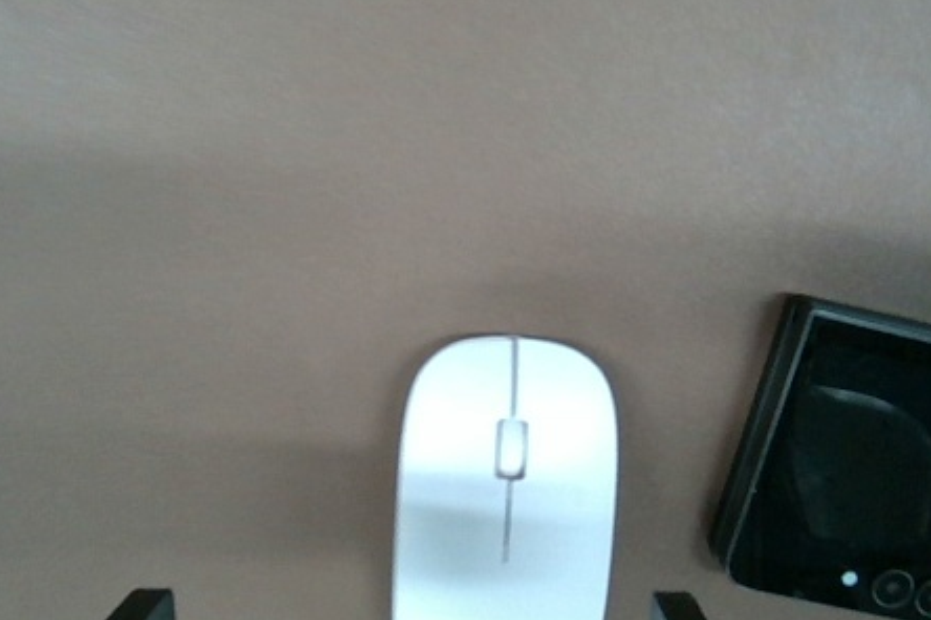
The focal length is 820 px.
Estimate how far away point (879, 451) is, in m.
0.223
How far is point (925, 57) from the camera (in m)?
0.212
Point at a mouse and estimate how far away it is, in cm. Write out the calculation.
Location: (510, 438)
Endpoints: (397, 519), (613, 528)
Apparent span = sqrt((613 - 397)**2 + (528 - 519)**2) = 216 px
Real span ~ 5.6 cm
Distance = focal length * real span / apparent span = 820 * 5.6 / 216 = 21.3 cm
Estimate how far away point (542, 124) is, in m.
0.214
